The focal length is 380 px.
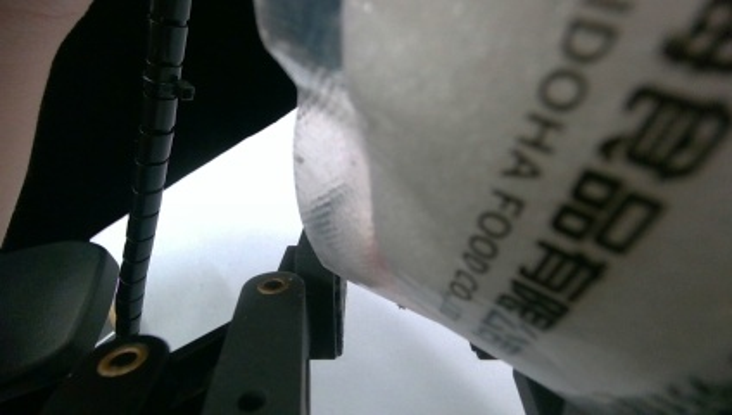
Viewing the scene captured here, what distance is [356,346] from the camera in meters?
0.220

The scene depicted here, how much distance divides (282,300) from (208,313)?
0.699 ft

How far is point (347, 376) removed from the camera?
209 mm

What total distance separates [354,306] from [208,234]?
152 mm

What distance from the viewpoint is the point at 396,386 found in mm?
199

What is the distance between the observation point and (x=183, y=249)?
0.309 meters

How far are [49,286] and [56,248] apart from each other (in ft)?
0.095

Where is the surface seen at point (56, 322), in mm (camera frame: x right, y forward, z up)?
(-144, 173, -53)

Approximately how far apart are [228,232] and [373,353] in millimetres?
164

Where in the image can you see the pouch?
(518, 156)

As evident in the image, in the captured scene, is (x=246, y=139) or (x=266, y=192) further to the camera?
(x=246, y=139)

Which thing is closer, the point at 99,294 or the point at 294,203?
the point at 99,294

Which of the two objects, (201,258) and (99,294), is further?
(201,258)

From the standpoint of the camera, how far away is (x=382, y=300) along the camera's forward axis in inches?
9.30

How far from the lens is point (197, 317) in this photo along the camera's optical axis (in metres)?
0.261

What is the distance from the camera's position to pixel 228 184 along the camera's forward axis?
35.4 centimetres

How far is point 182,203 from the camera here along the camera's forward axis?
13.83 inches

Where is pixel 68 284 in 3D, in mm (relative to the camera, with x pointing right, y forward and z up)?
(-151, 189, -39)
